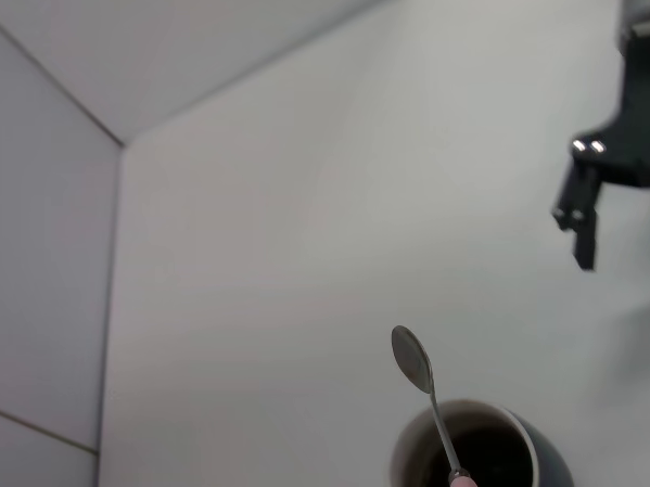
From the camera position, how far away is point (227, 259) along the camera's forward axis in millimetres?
619

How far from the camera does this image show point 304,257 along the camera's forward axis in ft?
1.88

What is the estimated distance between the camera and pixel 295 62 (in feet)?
2.42

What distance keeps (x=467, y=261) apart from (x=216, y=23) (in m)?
0.41

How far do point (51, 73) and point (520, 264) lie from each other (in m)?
0.56

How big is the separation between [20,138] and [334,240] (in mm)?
334

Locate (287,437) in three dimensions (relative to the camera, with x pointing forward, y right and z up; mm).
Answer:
(489, -28, -144)

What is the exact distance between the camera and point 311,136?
65.7 centimetres

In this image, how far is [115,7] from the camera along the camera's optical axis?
27.56 inches

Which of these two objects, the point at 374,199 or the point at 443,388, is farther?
the point at 374,199

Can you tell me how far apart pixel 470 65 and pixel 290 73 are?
211mm

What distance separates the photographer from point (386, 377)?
18.74 inches

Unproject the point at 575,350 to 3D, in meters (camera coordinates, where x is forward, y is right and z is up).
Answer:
(0.424, 0.159, -0.069)

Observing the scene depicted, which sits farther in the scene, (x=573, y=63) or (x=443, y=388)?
(x=573, y=63)

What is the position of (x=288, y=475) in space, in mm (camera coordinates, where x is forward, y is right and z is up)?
(472, -26, -166)

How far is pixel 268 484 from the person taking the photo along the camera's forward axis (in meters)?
0.48

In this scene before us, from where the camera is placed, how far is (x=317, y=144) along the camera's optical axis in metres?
0.65

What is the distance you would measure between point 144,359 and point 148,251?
128mm

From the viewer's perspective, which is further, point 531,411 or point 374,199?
point 374,199

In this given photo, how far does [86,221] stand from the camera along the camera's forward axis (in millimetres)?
694

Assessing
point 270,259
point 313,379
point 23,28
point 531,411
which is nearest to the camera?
point 531,411

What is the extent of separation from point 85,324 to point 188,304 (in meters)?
0.10

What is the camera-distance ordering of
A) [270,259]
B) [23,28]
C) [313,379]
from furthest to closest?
[23,28]
[270,259]
[313,379]
